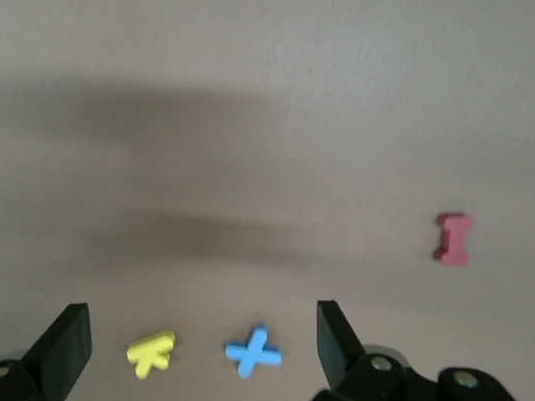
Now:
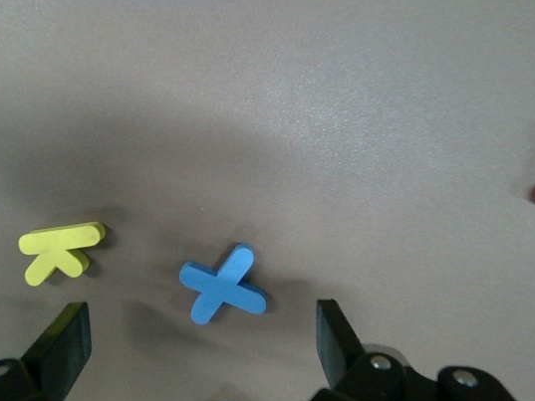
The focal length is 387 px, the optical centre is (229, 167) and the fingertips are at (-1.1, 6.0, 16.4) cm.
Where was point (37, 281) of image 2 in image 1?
[143, 375]
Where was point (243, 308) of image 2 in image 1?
[268, 363]
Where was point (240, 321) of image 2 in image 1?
[268, 371]
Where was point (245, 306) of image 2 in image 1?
[269, 361]
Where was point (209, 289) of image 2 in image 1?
[245, 357]
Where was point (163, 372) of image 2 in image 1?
out of view
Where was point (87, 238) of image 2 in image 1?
[165, 344]
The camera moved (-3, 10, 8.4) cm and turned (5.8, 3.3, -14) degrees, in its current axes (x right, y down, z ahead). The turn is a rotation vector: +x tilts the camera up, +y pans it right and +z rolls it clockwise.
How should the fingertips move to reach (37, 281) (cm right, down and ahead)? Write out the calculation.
Same point in image 1: (143, 375)
Lens distortion: small
Without the rotation = (143, 375) rotated by (-5.8, -3.3, 14) degrees = (57, 400)
Disparity in y = 400 - 281 = 119 px
Pixels from centre = 400 - 167 = 233 px
Depth = (focal length * move down - pixels from centre * move ahead) / disparity = (387 * 10 - 233 * 8.4) / 119 = (3870 - 1957.2) / 119 = 1912.8 / 119 = 16.1 cm
Right of the camera = (x - centre x) * depth / focal length = (37 - 229) * 16.1 / 387 = -8.0 cm
Down from the camera = (y - centre y) * depth / focal length = (281 - 167) * 16.1 / 387 = 4.7 cm
From the fingertips = (right, down, depth) - fingertips = (-8.0, 4.7, 16.1) - (-1.1, 6.0, 16.4) = (-6.9, -1.3, -0.3) cm
Between the fingers? no
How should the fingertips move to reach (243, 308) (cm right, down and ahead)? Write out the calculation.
Same point in image 1: (268, 363)
Lens distortion: small
Without the rotation = (268, 363) rotated by (-5.8, -3.3, 14) degrees = (191, 416)
Disparity in y = 416 - 308 = 108 px
Pixels from centre = 416 - 167 = 249 px
Depth = (focal length * move down - pixels from centre * move ahead) / disparity = (387 * 10 - 249 * 8.4) / 108 = (3870 - 2091.6) / 108 = 1778.4 / 108 = 16.5 cm
Right of the camera = (x - centre x) * depth / focal length = (243 - 229) * 16.5 / 387 = 0.6 cm
Down from the camera = (y - centre y) * depth / focal length = (308 - 167) * 16.5 / 387 = 6.0 cm
From the fingertips = (right, down, depth) - fingertips = (0.6, 6.0, 16.5) - (-1.1, 6.0, 16.4) = (1.7, 0.0, 0.1) cm
Between the fingers? yes
